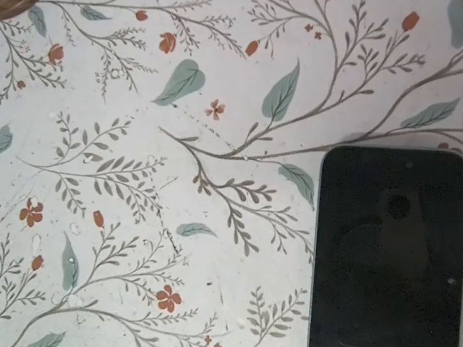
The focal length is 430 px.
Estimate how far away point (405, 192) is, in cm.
20.3
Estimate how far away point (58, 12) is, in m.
0.270
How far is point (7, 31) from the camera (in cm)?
27.9
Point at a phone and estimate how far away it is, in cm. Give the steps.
Location: (395, 195)
Edges: (310, 311), (459, 320)
Apparent size = √((459 - 310)² + (320 - 311)²) = 149 px
True size ≈ 6.9 cm
Distance = focal length × true size / apparent size = 430 × 6.9 / 149 = 19.9 cm
